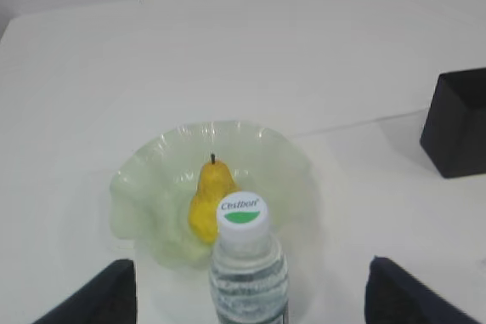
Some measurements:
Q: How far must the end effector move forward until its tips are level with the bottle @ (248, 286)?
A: 0.133 m
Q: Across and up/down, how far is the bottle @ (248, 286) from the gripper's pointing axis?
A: right: 0.001 m, then down: 0.094 m
